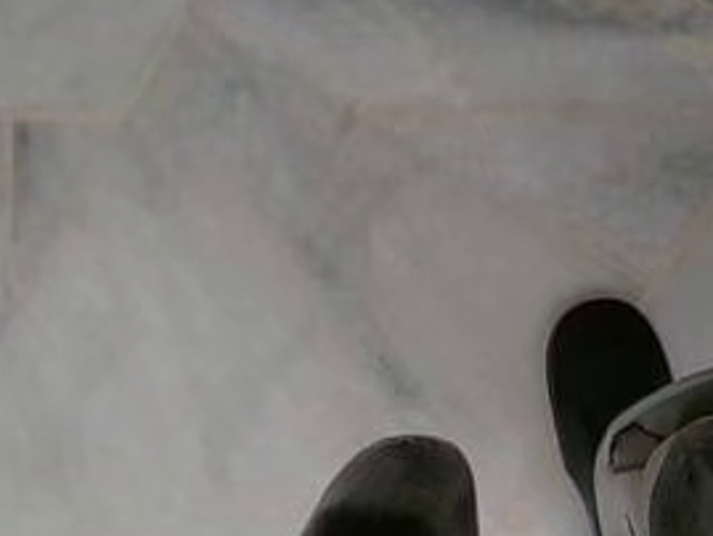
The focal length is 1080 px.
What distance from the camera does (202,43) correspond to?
690 mm

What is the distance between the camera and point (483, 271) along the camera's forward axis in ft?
2.132

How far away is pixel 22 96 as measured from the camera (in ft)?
2.318

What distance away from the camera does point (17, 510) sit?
2.257 feet

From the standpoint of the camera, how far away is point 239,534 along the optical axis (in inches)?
26.07

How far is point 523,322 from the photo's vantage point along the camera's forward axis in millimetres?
643

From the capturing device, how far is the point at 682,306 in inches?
24.75

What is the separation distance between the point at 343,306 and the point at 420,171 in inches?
3.68

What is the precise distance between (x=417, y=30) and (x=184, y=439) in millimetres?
285

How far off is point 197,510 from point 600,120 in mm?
340

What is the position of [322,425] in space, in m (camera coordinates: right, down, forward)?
(-0.020, 0.096, 0.659)

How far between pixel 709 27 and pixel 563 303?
185mm

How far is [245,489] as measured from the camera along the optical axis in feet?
2.178

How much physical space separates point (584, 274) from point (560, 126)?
3.53 inches

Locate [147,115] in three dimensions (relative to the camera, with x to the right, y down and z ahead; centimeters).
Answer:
(-12.4, -9.1, 69.2)

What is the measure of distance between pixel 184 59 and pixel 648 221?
0.975 feet

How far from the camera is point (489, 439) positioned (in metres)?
0.641

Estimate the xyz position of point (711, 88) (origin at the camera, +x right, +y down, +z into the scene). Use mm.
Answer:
(212, -106, 637)
